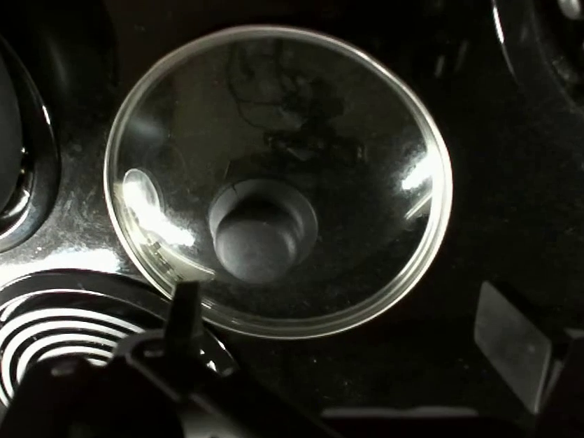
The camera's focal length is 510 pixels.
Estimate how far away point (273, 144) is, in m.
0.286
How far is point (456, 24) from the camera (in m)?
0.241
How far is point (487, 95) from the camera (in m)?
0.256
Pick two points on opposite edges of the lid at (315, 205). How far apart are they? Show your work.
Real span ≈ 19.9 cm
Edges: (132, 89), (422, 273)
Span in pixels = sqrt((422 - 132)^2 + (273 - 89)^2) = 343 px
